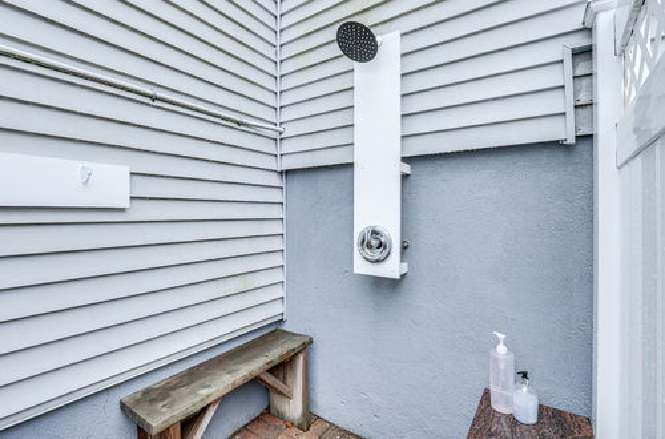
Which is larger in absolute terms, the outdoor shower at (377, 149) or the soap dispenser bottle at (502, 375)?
outdoor shower
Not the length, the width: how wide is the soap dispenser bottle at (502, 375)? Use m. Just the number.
0.09
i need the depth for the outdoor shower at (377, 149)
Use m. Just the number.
1.59
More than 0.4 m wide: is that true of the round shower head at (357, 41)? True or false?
False
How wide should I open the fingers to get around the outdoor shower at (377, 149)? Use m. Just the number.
0.19
